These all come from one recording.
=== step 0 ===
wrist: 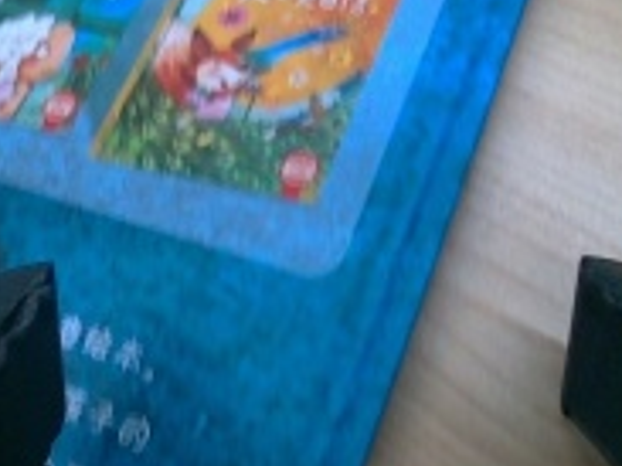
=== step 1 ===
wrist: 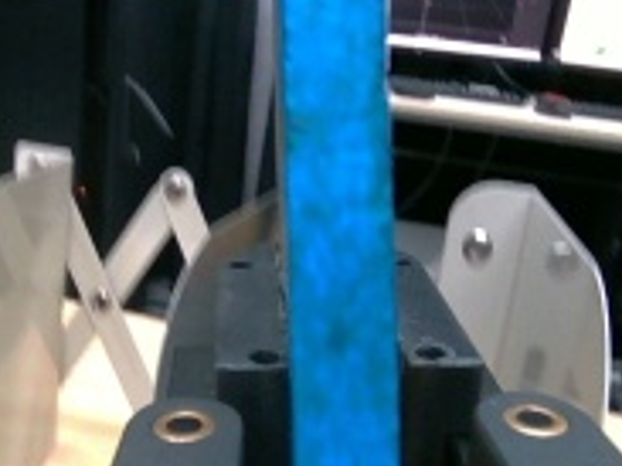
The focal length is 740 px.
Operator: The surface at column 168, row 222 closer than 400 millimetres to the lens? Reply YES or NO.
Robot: YES
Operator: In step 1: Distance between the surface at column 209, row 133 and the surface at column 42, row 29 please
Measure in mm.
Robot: 640 millimetres
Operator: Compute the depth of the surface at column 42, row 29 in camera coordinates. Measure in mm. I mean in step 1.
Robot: 1548 millimetres
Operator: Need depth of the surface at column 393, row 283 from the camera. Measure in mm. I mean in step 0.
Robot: 118 millimetres
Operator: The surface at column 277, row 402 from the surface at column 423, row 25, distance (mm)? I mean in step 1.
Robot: 1908 millimetres
